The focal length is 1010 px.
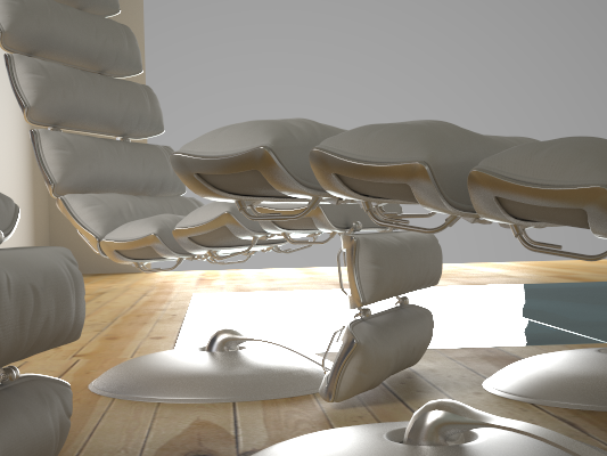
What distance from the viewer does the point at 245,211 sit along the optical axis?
1115 mm

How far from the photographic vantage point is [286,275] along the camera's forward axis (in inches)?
256

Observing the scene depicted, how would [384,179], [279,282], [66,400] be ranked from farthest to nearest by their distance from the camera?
[279,282] > [66,400] > [384,179]

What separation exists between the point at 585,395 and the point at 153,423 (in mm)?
729

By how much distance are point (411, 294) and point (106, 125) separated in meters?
2.48

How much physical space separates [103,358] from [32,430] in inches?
55.6

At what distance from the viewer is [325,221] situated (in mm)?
1756

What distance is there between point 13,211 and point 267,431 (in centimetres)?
55

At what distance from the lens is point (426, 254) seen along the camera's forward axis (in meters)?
2.02

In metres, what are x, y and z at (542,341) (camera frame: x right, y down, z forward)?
(0.62, 0.30, 2.65)

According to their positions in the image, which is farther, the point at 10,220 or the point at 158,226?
the point at 158,226

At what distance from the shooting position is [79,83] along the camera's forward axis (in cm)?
207

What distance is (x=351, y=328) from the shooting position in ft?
5.75

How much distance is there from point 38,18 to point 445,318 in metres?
1.79

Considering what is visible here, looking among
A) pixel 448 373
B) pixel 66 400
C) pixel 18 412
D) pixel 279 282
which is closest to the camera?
pixel 18 412

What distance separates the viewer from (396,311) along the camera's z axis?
2060 mm

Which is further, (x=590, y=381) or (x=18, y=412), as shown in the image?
(x=590, y=381)

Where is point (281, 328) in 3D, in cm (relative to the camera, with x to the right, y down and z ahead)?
(-7, 31, 312)

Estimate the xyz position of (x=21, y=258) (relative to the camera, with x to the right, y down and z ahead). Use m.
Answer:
(-0.31, 0.03, 1.09)

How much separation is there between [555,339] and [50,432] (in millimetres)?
1819

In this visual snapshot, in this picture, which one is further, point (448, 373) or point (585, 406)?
point (448, 373)

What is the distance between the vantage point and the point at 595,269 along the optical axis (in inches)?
247

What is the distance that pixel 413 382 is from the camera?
6.63ft
